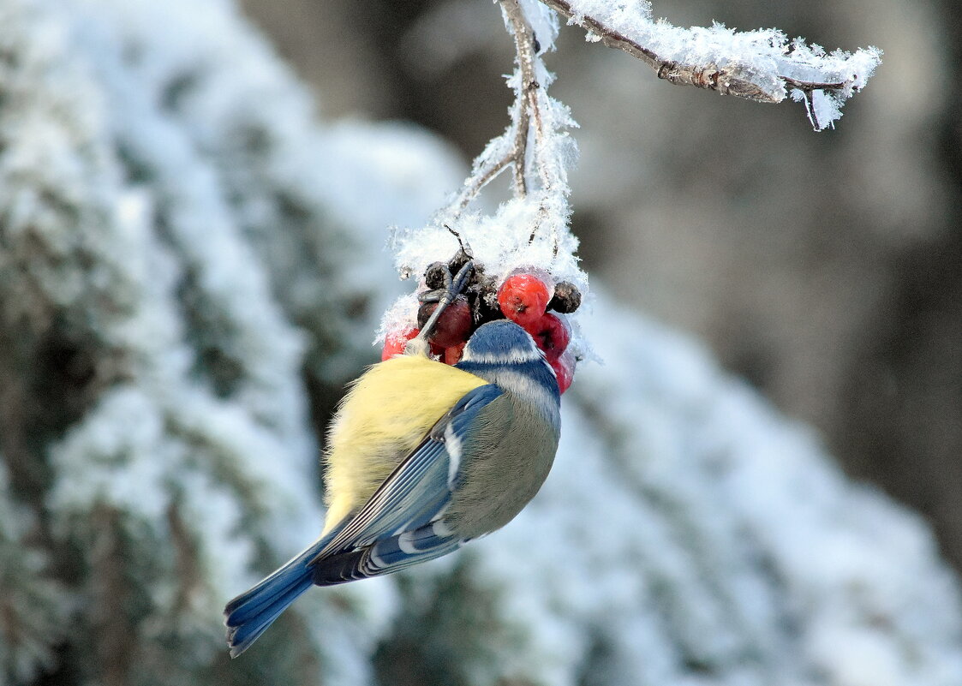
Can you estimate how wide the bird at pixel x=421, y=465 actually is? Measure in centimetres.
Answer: 4.3 cm
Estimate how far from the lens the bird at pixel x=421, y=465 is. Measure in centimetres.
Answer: 29.9 cm
